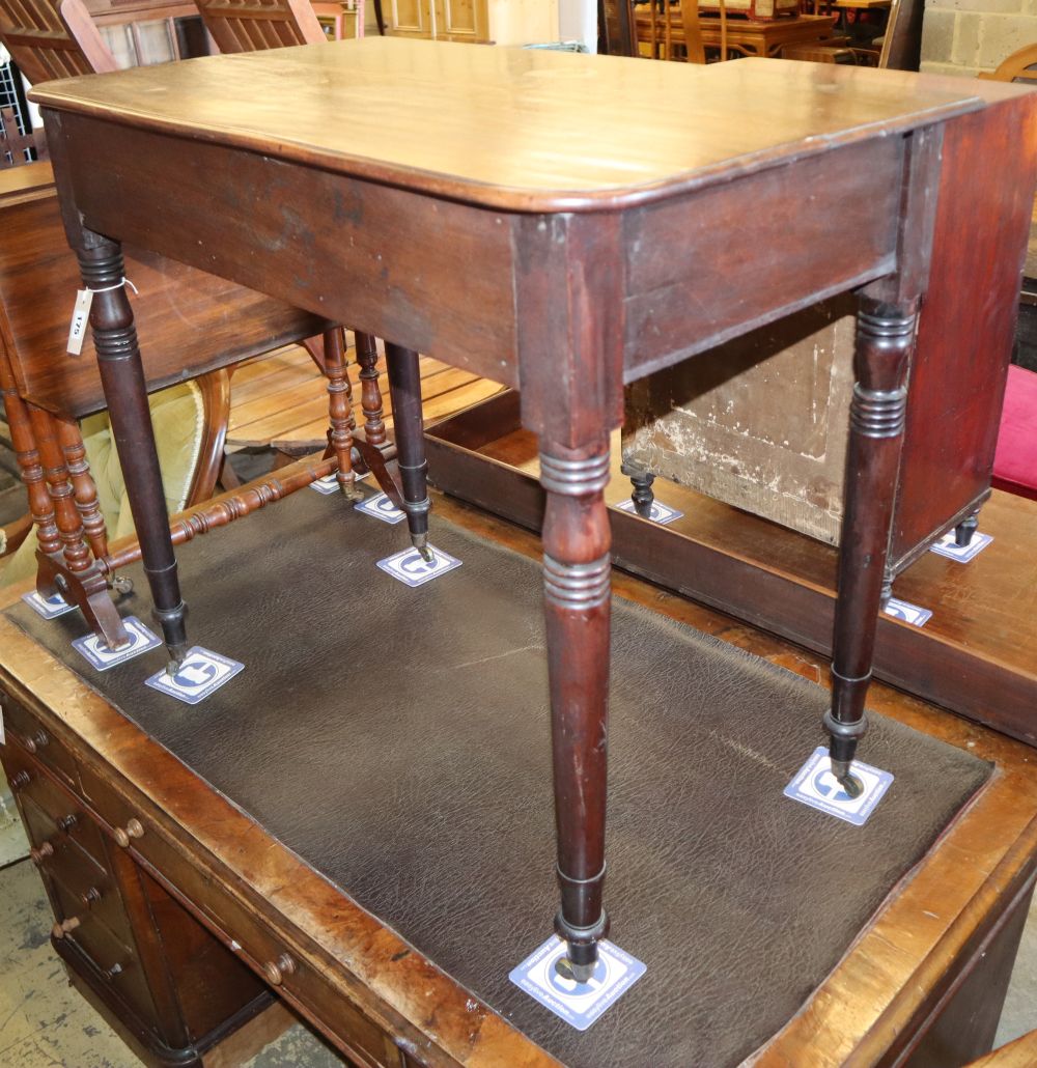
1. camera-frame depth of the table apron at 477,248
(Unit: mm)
approx. 1618 mm
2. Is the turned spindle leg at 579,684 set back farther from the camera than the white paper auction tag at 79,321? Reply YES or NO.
NO
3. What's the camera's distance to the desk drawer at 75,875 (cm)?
approx. 254.6 cm
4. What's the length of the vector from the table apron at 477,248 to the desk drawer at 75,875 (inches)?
approx. 52.3 in
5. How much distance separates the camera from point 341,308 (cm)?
approx. 178.9 cm
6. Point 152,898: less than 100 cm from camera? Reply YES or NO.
NO
